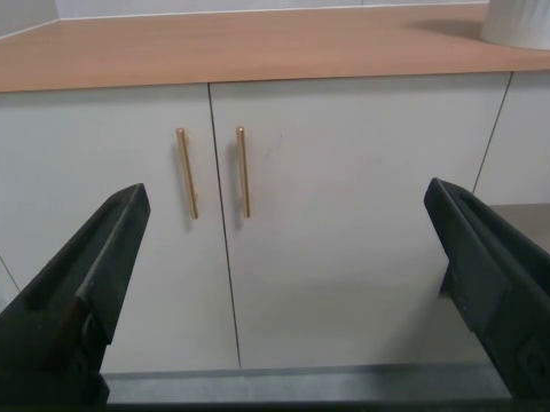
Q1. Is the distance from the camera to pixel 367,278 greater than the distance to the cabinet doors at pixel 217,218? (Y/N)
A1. Y

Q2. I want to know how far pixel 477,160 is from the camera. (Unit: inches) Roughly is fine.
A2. Somewhere near 22 in.

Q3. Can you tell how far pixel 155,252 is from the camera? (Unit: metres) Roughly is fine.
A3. Depth: 0.63 m.

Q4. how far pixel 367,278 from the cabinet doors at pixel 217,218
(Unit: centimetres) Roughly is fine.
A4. I get 30 cm.

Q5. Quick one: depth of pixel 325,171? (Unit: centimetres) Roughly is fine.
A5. It's roughly 56 cm from the lens.

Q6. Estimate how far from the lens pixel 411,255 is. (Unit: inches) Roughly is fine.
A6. Its depth is about 26 in.

